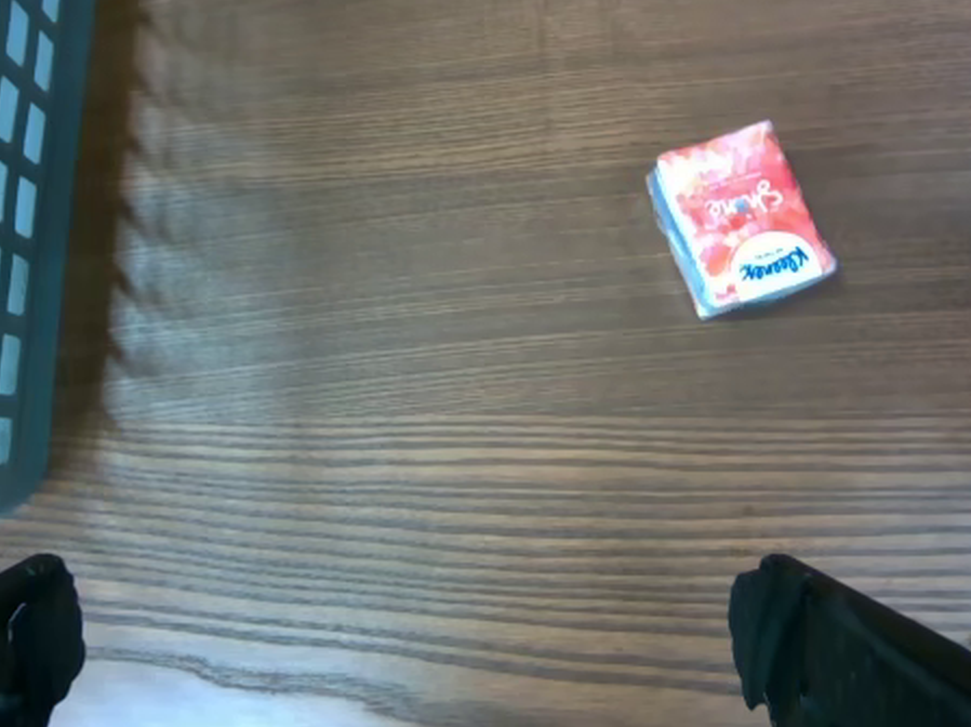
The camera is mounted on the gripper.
axial distance tip to the packet = 8.4 inches
the packet left or right of hand = right
